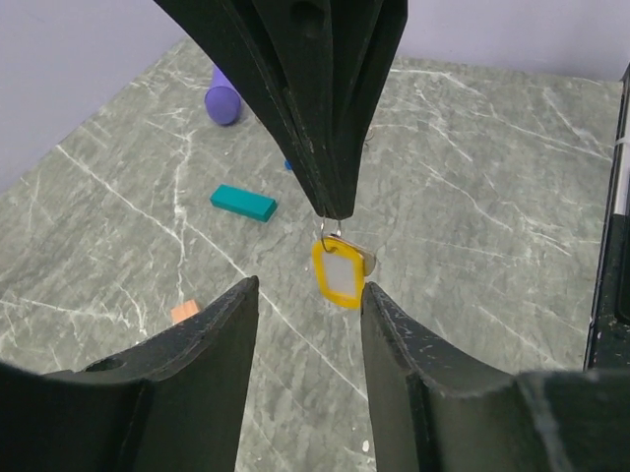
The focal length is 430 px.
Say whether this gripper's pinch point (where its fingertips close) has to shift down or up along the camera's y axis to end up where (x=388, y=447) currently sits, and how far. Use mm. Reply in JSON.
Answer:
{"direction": "down", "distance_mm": 26}

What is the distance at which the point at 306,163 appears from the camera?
0.14 metres

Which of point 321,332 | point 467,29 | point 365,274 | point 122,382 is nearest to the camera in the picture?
point 122,382

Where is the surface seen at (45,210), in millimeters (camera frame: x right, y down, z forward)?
(-342, -32, 546)

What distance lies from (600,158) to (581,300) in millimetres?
185

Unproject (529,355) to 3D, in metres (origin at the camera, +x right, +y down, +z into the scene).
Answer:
(0.173, 0.097, 0.336)

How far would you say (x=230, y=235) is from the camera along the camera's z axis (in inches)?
18.46

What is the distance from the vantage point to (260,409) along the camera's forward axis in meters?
0.35

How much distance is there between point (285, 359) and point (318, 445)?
3.00 inches

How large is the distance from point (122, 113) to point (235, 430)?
0.65 m

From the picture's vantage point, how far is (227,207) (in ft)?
1.60

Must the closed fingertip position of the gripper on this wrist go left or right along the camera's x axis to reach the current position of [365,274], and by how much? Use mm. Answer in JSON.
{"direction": "right", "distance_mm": 23}

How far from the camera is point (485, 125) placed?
1.671 feet

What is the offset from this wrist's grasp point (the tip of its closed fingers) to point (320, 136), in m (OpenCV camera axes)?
(0.004, -0.049, -0.020)

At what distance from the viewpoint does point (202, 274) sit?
0.44 metres

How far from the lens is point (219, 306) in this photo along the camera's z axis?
11.6 cm

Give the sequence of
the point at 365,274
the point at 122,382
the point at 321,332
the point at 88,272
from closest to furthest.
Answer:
the point at 122,382, the point at 365,274, the point at 321,332, the point at 88,272

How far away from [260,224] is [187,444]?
1.310ft

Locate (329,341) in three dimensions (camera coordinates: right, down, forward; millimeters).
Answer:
(13, 93, 373)

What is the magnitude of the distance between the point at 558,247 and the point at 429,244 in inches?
4.67

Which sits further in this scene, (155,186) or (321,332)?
(155,186)

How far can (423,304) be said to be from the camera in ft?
1.25

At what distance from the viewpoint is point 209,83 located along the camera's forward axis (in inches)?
26.41

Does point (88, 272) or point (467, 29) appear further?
point (467, 29)

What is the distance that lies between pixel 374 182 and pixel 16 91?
0.49 m

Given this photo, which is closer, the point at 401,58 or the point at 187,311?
the point at 187,311

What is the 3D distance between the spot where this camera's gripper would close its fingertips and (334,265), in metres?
0.03
